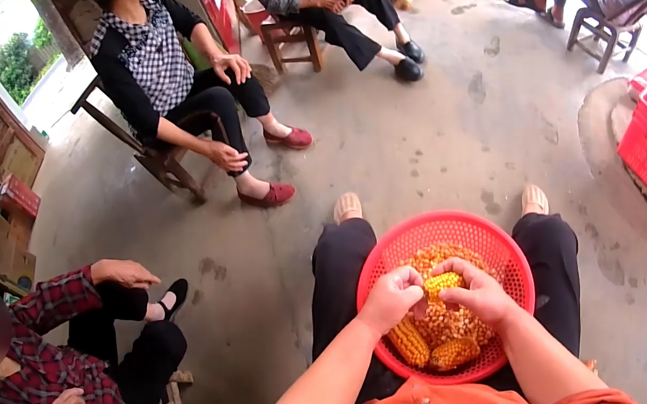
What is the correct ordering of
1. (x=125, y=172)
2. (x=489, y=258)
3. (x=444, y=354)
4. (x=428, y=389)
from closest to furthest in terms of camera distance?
(x=428, y=389) < (x=444, y=354) < (x=489, y=258) < (x=125, y=172)

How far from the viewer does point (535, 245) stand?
1.656 feet

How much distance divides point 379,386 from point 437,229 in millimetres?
321

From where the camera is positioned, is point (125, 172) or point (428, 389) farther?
point (125, 172)

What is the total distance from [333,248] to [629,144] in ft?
3.920

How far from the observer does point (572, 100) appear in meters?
1.179

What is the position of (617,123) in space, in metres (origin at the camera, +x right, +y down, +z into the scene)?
(1.277, -0.353, 0.993)

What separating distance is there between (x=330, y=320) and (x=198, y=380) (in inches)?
30.88

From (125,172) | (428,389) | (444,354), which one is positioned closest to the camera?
(428,389)

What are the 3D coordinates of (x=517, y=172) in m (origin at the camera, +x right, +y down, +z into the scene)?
(0.705, -0.106, 1.059)

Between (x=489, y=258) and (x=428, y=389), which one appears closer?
(x=428, y=389)

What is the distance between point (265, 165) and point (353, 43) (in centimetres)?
64.6

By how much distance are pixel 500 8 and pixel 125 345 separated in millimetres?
2639

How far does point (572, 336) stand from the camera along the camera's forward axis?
1.338ft

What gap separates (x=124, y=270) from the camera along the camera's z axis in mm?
738

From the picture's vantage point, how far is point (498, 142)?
114.5 cm

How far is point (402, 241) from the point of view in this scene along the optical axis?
63.3cm

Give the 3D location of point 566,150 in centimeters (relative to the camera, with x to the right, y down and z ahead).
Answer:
(95.8, -20.7, 104.8)

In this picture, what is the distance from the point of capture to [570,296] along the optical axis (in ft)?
1.398

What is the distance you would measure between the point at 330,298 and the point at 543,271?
0.373 meters

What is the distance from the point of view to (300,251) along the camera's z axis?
1.133 m

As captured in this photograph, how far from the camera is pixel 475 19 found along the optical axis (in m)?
1.657
